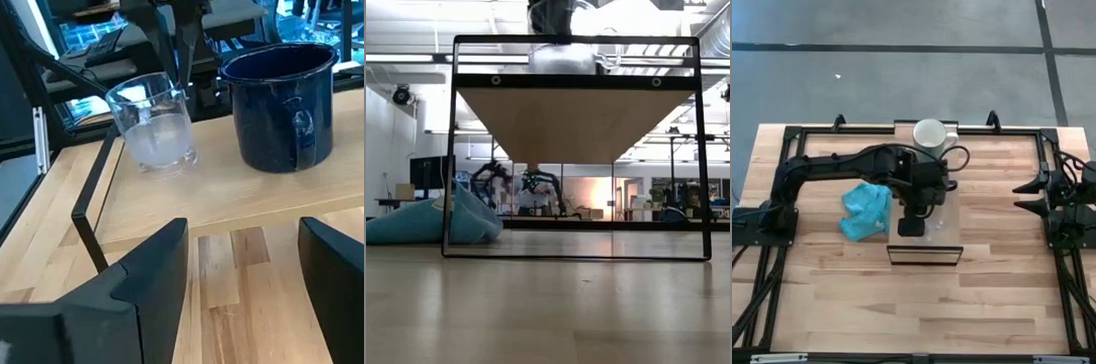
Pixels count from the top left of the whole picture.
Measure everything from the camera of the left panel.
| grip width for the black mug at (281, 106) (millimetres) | 84 |
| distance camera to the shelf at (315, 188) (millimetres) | 286 |
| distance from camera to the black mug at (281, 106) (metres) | 0.268 |
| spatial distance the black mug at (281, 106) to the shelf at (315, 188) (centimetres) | 7.4 |
